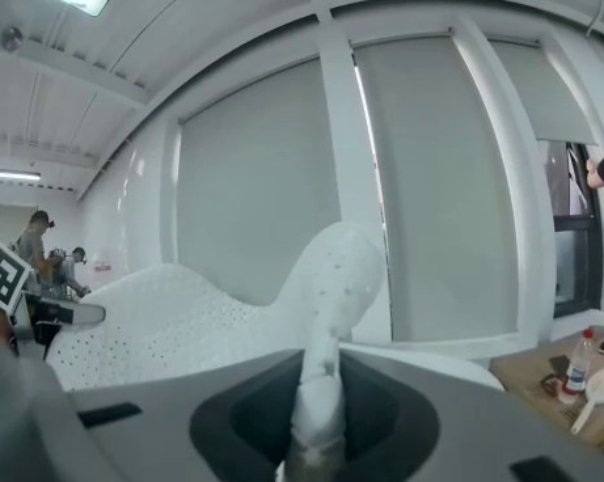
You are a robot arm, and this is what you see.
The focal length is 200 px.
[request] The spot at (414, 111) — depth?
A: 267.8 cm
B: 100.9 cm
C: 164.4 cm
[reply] B
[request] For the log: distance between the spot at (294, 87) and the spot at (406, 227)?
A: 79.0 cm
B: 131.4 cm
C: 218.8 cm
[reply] B
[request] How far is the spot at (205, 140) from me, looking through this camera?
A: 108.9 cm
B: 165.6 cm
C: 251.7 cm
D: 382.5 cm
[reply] B
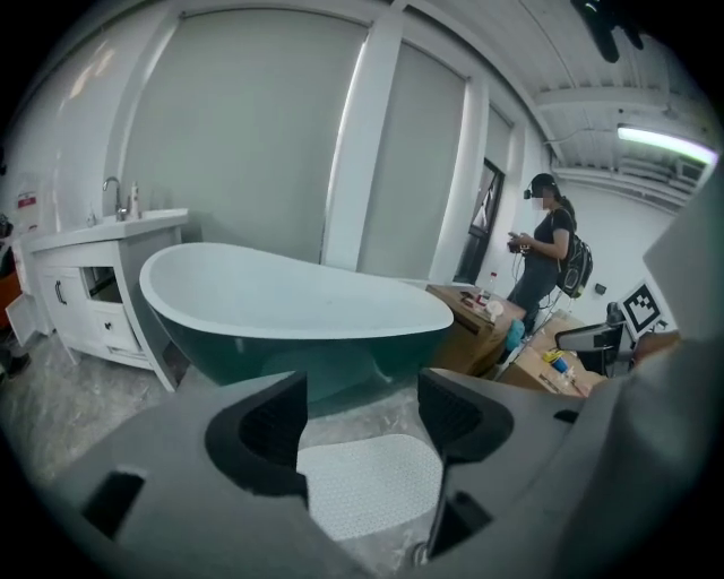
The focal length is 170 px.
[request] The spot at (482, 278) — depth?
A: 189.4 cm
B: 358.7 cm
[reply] A
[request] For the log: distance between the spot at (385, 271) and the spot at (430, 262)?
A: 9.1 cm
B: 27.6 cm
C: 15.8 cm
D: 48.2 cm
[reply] D
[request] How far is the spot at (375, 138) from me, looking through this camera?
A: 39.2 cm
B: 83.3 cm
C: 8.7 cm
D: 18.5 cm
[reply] B
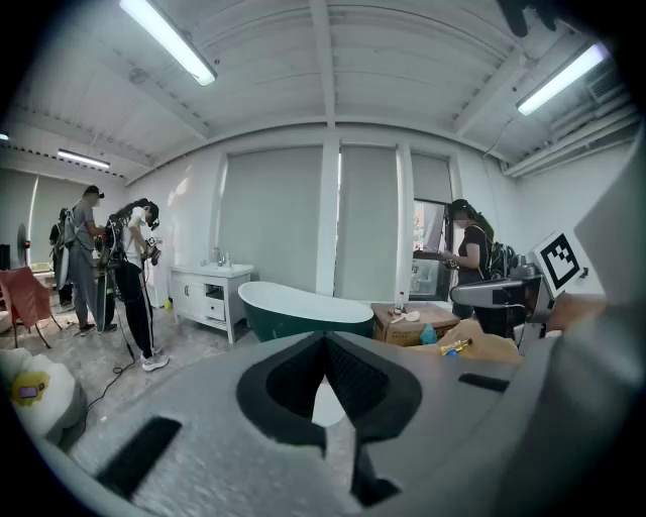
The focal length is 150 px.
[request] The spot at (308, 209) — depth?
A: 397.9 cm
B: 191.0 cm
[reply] B
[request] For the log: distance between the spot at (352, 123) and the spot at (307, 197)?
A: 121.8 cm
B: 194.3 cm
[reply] A
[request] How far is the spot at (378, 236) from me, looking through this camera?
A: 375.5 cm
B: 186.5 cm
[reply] B
